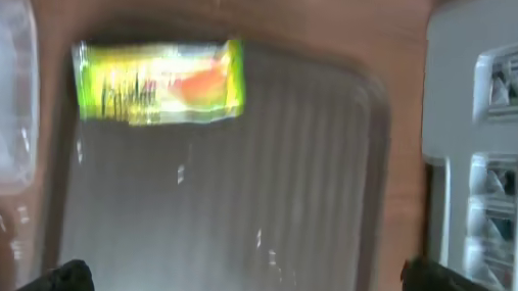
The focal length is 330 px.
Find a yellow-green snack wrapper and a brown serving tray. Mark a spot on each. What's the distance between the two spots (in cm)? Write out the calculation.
Yellow-green snack wrapper: at (162, 80), depth: about 27.6 cm
Brown serving tray: at (224, 209), depth: about 29.8 cm
Difference in the image plane: about 12.2 cm
Depth difference = 29.8 - 27.6 = 2.2 cm
Straight-line distance = sqrt(difference in the image plane^2 + depth difference^2) = sqrt(12.2^2 + 2.2^2) = 12.4 cm
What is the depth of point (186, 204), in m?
0.29
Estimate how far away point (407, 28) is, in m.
0.36
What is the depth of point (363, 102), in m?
0.34
